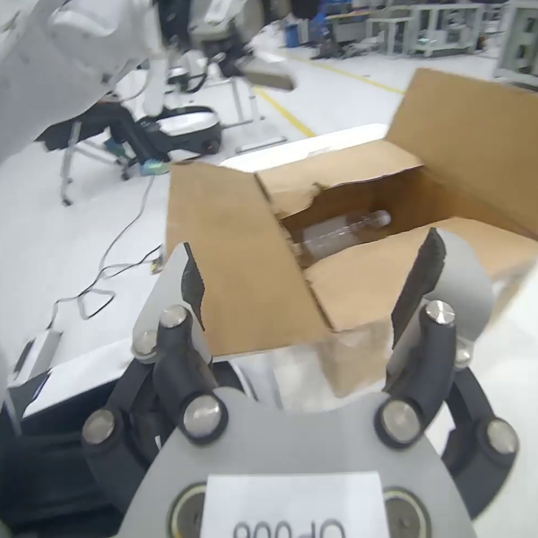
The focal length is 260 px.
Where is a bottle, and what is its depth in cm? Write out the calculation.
Location: (328, 238)
Edges: (301, 249), (389, 215)
Apparent size = sqrt((389 - 301)^2 + (249 - 215)^2) = 94 px
True size: about 17.5 cm
Distance from the camera = focal length * true size / apparent size = 260 * 17.5 / 94 = 48.4 cm
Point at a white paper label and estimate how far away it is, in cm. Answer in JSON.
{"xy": [335, 504], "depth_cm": 4.5}
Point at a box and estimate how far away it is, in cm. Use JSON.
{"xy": [493, 164], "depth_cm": 31.2}
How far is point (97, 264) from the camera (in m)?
1.397
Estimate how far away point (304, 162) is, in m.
0.417
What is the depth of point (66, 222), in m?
1.721
